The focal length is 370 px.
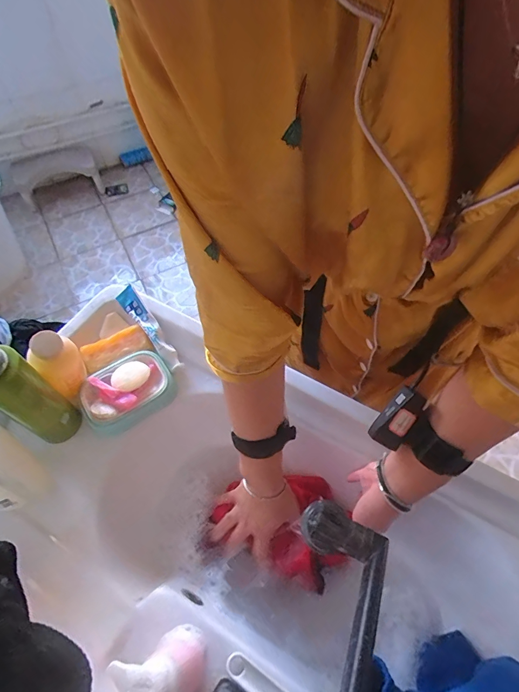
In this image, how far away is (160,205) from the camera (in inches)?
86.31

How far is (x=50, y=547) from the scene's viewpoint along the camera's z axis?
0.481m

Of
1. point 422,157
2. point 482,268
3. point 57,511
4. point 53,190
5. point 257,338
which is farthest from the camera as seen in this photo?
point 53,190

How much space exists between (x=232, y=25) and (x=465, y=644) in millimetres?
665

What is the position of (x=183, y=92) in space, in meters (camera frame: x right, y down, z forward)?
(-0.039, -0.131, 0.193)

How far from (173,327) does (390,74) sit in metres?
0.517

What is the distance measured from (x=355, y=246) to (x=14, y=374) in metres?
0.396

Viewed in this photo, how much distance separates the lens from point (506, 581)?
50.1cm

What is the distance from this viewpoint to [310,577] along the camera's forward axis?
0.553 meters

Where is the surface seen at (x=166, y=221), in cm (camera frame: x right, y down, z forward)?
(-52.2, -70.1, 209.3)

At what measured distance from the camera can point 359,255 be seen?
285 millimetres

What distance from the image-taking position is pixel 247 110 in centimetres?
20.1

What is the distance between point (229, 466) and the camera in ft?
2.044

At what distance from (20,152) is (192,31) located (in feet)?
8.712

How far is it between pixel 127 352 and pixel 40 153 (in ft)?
7.196

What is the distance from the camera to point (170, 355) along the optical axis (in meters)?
0.606

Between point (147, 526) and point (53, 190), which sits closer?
point (147, 526)

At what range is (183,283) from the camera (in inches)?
69.86

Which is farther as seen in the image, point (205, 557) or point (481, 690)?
point (205, 557)

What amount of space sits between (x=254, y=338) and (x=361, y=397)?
1.491 feet

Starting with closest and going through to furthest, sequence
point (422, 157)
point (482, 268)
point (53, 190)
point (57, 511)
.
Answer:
point (422, 157), point (482, 268), point (57, 511), point (53, 190)

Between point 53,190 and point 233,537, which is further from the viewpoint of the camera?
point 53,190

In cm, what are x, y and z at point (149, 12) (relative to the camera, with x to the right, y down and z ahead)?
(-5.0, -15.2, 17.1)
